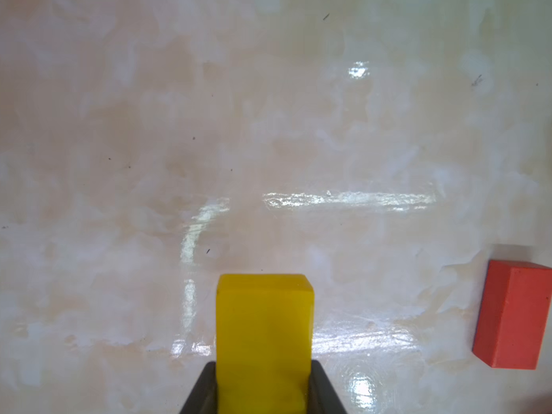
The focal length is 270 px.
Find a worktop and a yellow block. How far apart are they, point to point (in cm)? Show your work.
Worktop: pixel (347, 198), depth ≈ 15.8 cm
Yellow block: pixel (263, 320), depth ≈ 8.1 cm
Gap in the image plane ≈ 6.5 cm
Depth gap = 15.8 - 8.1 = 7.7 cm
Total distance = sqrt(gap in the image plane^2 + depth gap^2) = sqrt(6.5^2 + 7.7^2) = 10.1 cm
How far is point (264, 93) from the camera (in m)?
0.148
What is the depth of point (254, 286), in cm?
8.3
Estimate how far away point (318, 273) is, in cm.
16.2
